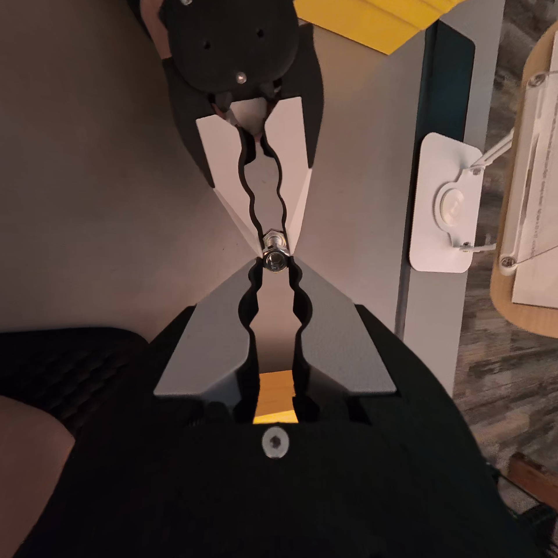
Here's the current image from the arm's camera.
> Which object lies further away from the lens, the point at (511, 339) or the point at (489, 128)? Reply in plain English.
Given the point at (511, 339) and the point at (489, 128), the farther one from the lens is the point at (511, 339).
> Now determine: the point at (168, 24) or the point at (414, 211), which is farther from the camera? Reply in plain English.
Of the point at (168, 24) and the point at (414, 211), the camera is farther from the point at (414, 211).
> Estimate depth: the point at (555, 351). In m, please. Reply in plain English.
By my estimate, the point at (555, 351) is 2.204 m from the camera.
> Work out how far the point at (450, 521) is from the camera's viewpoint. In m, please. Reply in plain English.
Along the camera's viewing axis, the point at (450, 521) is 0.040 m out.
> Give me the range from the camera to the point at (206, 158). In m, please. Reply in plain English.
Along the camera's viewing axis, the point at (206, 158) is 0.153 m out.
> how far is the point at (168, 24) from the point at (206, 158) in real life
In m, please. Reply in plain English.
A string stretched from the point at (206, 158) to the point at (168, 24) would measure 0.065 m.
